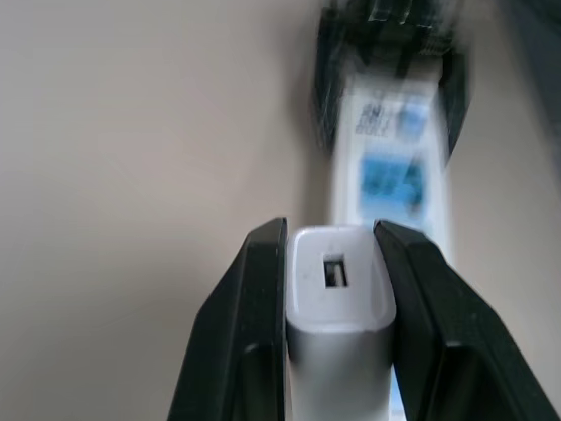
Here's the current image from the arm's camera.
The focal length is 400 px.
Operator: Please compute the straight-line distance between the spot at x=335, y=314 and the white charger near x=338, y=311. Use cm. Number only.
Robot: 0.1
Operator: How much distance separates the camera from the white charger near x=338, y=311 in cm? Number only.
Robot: 7.5
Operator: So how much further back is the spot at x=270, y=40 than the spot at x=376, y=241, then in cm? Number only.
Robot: 17.2
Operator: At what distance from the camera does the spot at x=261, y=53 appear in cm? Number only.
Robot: 25.8
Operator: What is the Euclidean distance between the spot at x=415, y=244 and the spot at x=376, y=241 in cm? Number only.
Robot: 1.4
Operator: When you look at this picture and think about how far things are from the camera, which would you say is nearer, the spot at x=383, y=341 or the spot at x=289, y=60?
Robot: spot at x=383, y=341
